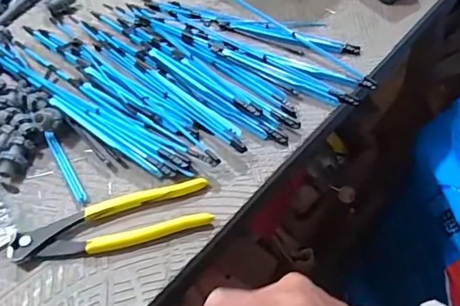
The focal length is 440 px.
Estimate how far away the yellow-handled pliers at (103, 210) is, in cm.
38.2
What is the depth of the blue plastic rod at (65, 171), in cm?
42.9
